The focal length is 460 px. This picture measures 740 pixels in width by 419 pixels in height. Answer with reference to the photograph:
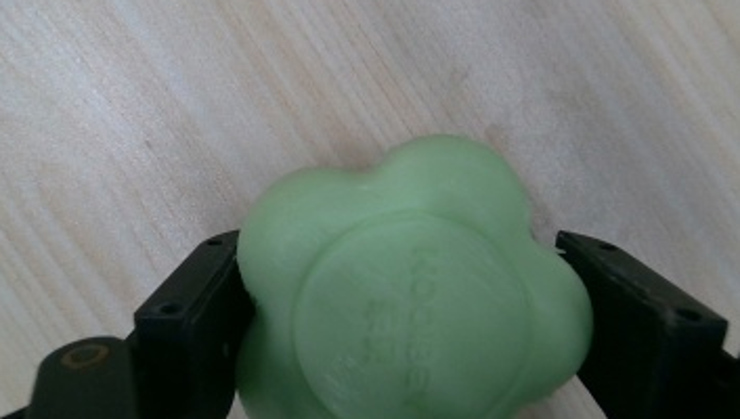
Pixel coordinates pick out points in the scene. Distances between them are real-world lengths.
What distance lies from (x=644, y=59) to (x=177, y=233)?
0.114m

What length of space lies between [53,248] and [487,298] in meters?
0.099

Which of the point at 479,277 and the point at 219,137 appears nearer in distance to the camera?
the point at 479,277

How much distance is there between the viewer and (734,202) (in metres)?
0.109

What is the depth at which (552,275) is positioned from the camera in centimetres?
7.0

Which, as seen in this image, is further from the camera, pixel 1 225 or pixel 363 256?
pixel 1 225

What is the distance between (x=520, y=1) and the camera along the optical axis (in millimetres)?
103

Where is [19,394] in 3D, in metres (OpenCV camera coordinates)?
(-0.085, 0.045, 0.106)

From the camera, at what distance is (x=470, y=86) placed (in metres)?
0.104

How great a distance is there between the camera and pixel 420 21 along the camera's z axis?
4.05 inches

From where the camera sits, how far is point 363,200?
6.5cm

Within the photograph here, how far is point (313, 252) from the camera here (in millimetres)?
64

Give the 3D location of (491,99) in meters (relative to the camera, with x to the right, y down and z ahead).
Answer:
(0.028, -0.025, 0.105)

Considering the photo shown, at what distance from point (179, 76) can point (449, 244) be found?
0.075m

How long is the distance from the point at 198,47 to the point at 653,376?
10.6cm

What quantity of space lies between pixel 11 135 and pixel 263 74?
59 millimetres

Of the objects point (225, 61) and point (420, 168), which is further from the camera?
point (225, 61)

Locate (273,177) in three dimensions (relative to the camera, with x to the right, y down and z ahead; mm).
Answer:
(-22, -7, 104)

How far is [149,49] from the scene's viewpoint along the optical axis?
0.101 metres

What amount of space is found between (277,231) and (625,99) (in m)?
0.087

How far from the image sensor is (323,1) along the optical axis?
102 mm
